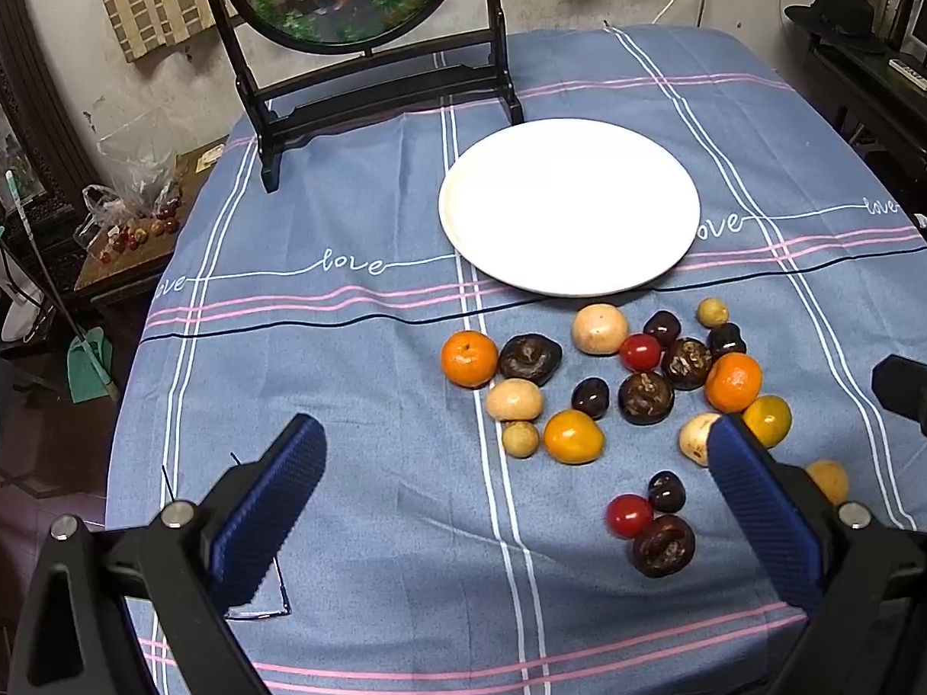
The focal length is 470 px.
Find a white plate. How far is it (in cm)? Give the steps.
Pixel: (554, 206)
Endpoints: (438, 208), (699, 208)
Size in pixels = 699 - 438 = 261 px
Actual size ≈ 26.0 cm
Depth = focal length × actual size / size in pixels = 470 × 26.0 / 261 = 46.8 cm
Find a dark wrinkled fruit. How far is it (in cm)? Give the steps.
Pixel: (529, 357)
Endpoints: (501, 350), (558, 364)
Size in pixels = √((558 - 501)² + (364 - 350)²) = 59 px
Actual size ≈ 4.6 cm
Depth = focal length × actual size / size in pixels = 470 × 4.6 / 59 = 36.6 cm
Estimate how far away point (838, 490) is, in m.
0.256
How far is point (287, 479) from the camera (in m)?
0.089
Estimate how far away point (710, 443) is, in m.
0.108
